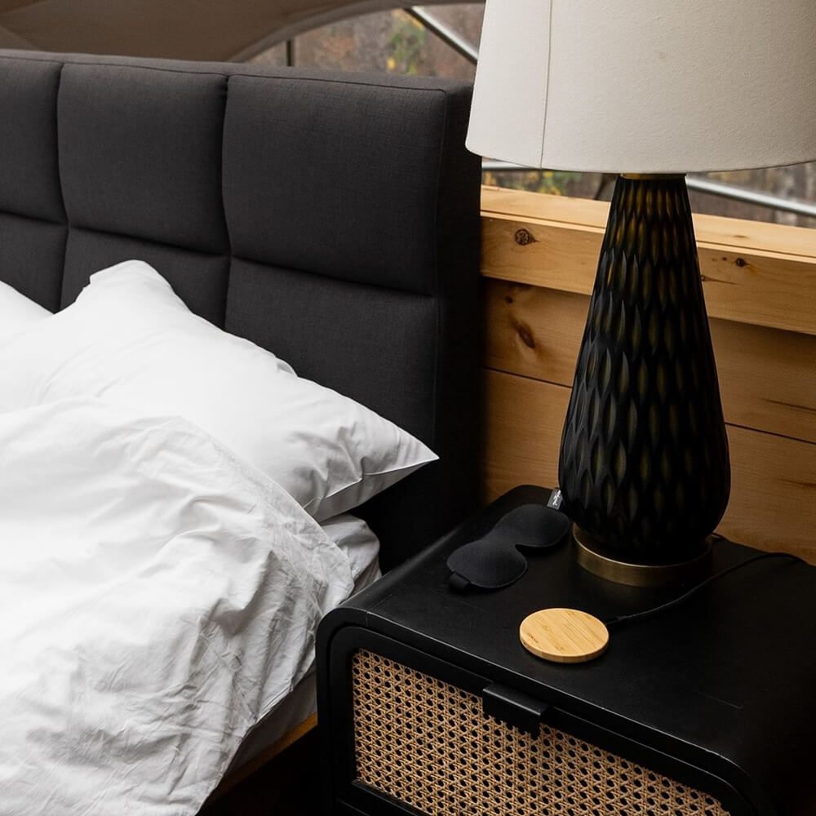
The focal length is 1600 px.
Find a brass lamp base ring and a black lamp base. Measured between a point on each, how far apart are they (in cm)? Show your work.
Brass lamp base ring: pixel (640, 570), depth ≈ 174.4 cm
Black lamp base: pixel (647, 397), depth ≈ 167.4 cm
Difference in the image plane ≈ 18.8 cm
Depth difference = 174.4 - 167.4 = 7.0 cm
Straight-line distance = √(difference in the image plane² + depth difference²) = √(18.8² + 7.0²) = 20.1 cm
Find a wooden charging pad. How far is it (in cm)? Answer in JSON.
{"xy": [564, 636], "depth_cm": 164.7}
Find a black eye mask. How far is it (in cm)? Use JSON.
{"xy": [503, 548], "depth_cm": 180.4}
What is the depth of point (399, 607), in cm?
173.2
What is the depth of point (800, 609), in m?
1.716
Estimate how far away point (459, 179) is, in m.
1.972
